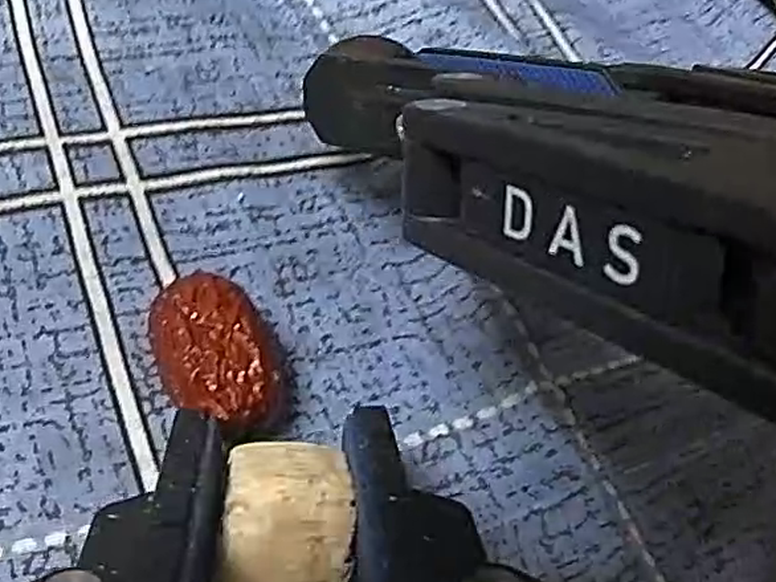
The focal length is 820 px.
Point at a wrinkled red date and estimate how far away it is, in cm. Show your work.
Pixel: (213, 348)
Opposite edges: (159, 381), (274, 334)
Apparent size = sqrt((274 - 159)^2 + (381 - 334)^2) = 124 px
Real size: about 2.1 cm
Depth = focal length * real size / apparent size = 820 * 2.1 / 124 = 13.9 cm
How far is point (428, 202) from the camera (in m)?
0.095
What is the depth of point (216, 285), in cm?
14.1
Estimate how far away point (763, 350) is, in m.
0.063
